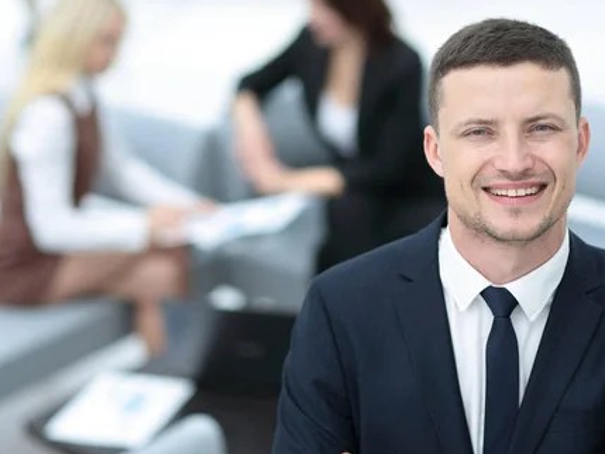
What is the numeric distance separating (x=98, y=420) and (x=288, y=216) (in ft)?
3.17

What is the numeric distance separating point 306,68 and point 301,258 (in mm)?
650

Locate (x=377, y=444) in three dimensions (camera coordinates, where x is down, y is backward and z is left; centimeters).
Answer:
(29, -184, -10)

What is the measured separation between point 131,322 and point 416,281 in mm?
2853

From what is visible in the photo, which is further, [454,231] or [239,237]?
[239,237]

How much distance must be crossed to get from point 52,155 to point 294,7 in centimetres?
515

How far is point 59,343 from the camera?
433 cm

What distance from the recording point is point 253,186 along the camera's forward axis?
4.77 meters

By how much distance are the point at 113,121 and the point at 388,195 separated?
113cm

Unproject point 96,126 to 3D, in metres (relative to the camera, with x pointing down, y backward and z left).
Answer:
(-0.32, -4.38, 0.65)

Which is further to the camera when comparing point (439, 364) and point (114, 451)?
point (114, 451)

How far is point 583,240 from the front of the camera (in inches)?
72.0

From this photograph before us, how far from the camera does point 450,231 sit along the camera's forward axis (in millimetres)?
1777

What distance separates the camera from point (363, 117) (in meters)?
4.45

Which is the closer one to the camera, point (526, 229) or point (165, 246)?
point (526, 229)

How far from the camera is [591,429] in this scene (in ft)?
5.74

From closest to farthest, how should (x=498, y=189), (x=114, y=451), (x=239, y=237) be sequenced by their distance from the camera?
(x=498, y=189)
(x=114, y=451)
(x=239, y=237)

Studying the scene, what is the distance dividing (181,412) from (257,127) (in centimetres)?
130

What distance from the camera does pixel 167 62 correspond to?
8.30m

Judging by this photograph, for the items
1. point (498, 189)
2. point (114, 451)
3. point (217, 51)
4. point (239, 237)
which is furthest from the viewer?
point (217, 51)

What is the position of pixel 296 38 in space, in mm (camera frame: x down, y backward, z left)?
(-651, -4754, 19)

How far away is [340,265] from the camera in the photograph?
1853mm

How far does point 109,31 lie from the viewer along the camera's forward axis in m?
4.20
